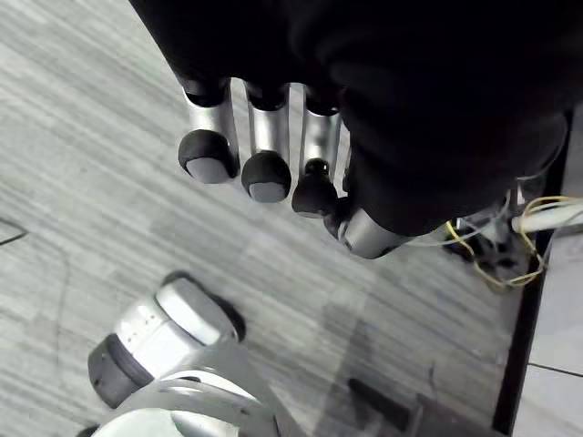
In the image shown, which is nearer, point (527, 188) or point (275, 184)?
point (275, 184)

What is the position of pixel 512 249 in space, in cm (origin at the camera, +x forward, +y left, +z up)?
(79.6, -61.3, -6.6)

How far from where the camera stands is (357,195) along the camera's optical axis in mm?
94

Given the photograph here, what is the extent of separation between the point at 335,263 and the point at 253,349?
0.27 m

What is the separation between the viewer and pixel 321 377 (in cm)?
62.1

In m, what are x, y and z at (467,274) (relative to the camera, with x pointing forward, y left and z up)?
(0.791, -0.481, -0.136)

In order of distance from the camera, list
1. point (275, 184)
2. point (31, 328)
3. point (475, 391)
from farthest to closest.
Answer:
point (475, 391), point (31, 328), point (275, 184)

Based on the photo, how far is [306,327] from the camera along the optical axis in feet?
2.08

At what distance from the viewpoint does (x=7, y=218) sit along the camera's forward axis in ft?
1.69

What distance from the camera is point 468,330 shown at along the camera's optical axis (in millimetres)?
759

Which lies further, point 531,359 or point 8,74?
point 531,359

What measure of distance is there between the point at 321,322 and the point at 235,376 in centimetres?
45.6

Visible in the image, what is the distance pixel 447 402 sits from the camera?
70.3cm

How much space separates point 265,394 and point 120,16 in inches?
33.09

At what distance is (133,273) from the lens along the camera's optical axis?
55.6 centimetres

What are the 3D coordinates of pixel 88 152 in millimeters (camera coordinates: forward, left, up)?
(570, 435, 154)

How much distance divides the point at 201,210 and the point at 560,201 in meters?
0.93

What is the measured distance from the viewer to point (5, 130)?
1.768ft

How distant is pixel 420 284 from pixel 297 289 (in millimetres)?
343

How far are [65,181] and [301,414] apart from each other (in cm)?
68.5

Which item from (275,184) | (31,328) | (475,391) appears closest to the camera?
(275,184)

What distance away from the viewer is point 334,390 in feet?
2.05
